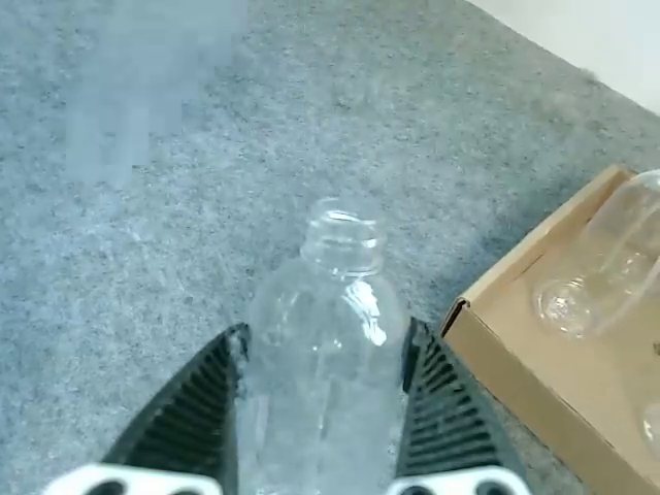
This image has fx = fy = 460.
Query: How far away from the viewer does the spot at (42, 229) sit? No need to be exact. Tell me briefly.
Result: Roughly 255mm from the viewpoint.
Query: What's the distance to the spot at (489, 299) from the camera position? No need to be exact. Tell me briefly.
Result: Roughly 240mm.
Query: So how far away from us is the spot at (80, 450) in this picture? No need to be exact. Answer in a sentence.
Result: That's 191mm.
